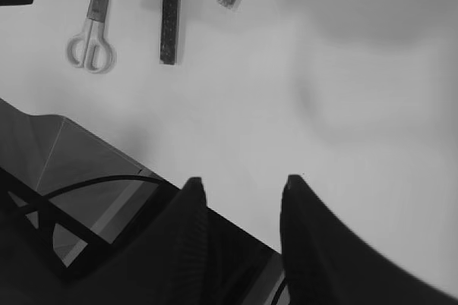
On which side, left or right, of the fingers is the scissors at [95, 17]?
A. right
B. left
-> B.
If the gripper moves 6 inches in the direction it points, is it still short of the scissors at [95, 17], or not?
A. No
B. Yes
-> B.
